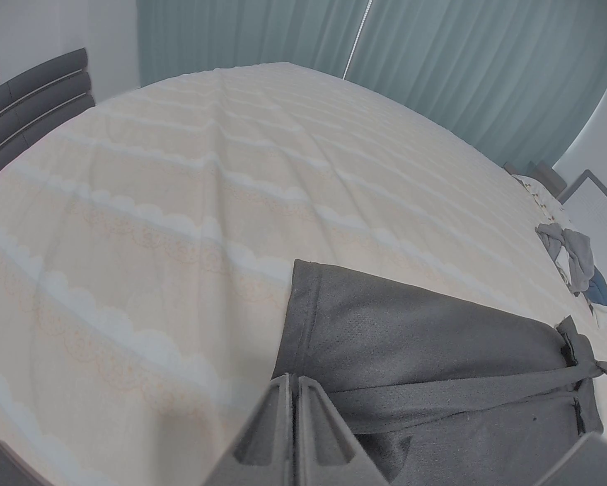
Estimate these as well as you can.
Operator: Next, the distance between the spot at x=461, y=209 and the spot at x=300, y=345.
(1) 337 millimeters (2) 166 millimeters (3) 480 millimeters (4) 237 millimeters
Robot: (1)
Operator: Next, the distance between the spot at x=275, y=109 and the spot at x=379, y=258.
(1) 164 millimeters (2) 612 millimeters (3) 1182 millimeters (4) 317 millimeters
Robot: (4)
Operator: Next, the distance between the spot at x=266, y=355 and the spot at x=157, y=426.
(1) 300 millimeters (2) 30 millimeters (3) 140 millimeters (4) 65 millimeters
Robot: (4)
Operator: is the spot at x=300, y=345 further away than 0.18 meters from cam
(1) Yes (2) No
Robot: (2)
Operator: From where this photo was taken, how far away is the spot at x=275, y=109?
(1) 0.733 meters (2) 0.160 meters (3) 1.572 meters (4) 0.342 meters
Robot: (4)
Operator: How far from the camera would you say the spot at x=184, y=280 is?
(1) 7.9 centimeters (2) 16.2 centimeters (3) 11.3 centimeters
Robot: (3)
